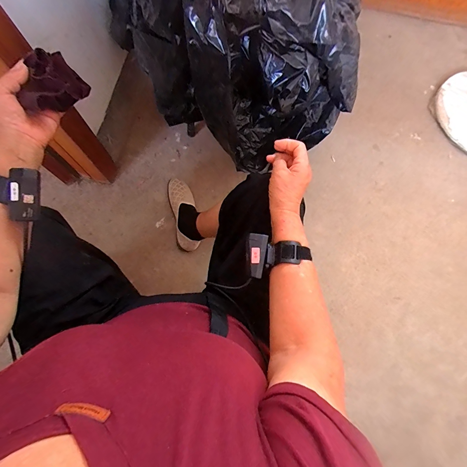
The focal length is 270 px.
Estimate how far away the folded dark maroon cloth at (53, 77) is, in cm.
42.0
